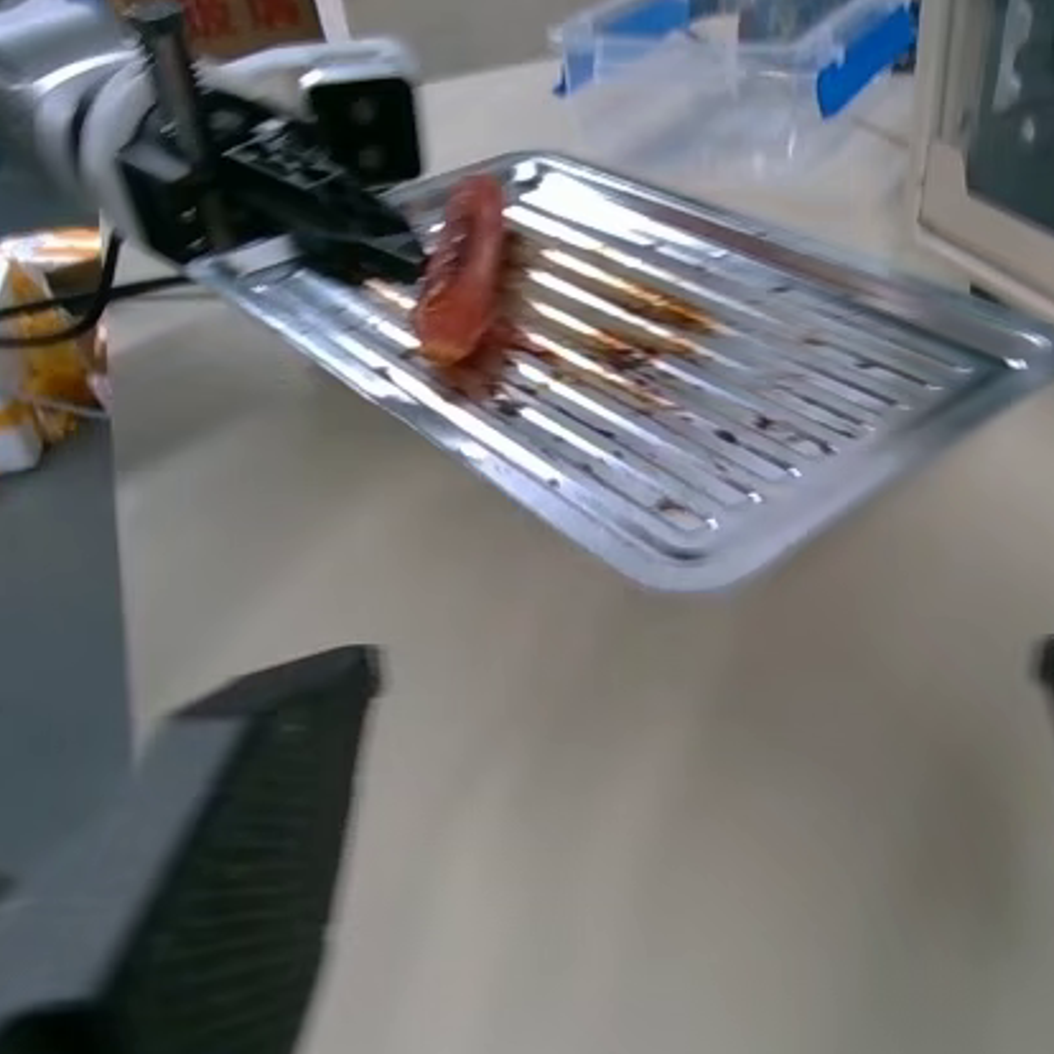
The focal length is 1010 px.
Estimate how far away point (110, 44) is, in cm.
33.5
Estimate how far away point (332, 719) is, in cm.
8.8
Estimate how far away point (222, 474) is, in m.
0.344
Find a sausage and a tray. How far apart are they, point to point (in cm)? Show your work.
Sausage: at (456, 311), depth ~ 26.4 cm
Tray: at (703, 388), depth ~ 24.3 cm
Difference across the image ~ 6.9 cm
Depth difference = 26.4 - 24.3 = 2.1 cm
Total distance = sqrt(difference across the image**2 + depth difference**2) = sqrt(6.9**2 + 2.1**2) = 7.2 cm
